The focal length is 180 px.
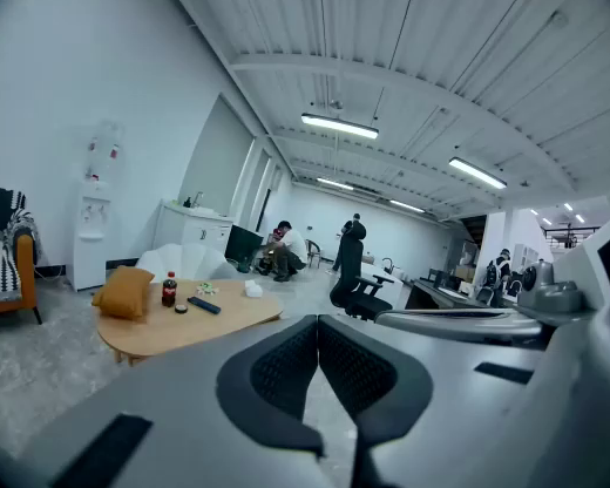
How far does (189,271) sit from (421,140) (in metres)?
3.59

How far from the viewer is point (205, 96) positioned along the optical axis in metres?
1.67

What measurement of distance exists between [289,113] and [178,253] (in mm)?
2835

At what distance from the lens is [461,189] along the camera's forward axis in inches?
114.97

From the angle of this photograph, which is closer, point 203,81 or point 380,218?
point 203,81

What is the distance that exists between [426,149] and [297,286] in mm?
3216

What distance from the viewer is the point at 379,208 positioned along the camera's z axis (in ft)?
15.05

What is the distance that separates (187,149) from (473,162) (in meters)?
4.33

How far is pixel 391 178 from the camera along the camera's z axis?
13.572 feet

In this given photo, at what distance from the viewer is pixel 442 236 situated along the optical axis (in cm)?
431.0

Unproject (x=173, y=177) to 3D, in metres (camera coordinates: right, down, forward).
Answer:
(-1.573, -0.758, 1.771)

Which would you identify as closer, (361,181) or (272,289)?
(272,289)

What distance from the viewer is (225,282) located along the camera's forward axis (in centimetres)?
115.0

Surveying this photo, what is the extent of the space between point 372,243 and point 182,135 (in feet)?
15.30

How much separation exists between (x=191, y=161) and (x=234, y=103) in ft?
3.69

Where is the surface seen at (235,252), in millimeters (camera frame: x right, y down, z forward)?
(-1184, 157, 2939)

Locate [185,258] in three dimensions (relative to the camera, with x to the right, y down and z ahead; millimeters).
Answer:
(-1131, 151, 1537)

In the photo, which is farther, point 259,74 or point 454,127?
point 259,74

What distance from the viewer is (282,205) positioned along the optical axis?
16.342 feet

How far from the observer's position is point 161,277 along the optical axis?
4.109 ft

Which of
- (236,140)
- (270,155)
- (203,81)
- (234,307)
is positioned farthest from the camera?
(270,155)

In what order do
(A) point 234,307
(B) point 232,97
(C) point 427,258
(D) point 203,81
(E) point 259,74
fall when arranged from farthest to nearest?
(C) point 427,258 > (B) point 232,97 > (E) point 259,74 > (D) point 203,81 > (A) point 234,307

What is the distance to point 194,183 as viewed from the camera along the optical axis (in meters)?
2.23
